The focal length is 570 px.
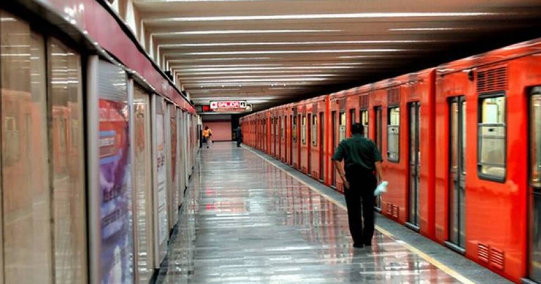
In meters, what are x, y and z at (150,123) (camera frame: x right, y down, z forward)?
(-1.22, -0.19, 5.82)

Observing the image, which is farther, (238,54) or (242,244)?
(238,54)

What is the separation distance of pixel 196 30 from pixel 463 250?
193 inches

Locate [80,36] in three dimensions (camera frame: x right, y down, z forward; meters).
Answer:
(-0.86, -0.48, 2.56)

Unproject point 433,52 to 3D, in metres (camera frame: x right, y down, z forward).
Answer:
(3.45, -1.91, 12.10)

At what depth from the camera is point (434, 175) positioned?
7.72m

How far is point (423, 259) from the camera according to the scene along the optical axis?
21.8 ft

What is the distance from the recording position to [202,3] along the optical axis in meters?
6.89

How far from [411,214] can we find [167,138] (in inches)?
154

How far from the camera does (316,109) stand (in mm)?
16812

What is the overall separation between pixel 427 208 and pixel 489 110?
6.90ft

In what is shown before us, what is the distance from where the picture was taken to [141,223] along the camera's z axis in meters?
5.12

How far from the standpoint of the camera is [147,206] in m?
5.72

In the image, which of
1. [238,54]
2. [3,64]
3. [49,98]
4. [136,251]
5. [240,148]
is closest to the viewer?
[3,64]

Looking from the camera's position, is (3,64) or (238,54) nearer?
(3,64)

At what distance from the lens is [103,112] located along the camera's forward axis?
3148 millimetres

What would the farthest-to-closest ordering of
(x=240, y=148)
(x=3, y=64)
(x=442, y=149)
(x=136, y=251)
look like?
(x=240, y=148) > (x=442, y=149) > (x=136, y=251) > (x=3, y=64)

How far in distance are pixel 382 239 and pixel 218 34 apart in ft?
13.3

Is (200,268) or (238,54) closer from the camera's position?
(200,268)

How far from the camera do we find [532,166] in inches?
205

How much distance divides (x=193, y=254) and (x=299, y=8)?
3408 mm

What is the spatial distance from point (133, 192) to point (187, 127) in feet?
38.4

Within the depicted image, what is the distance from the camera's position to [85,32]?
2559 millimetres
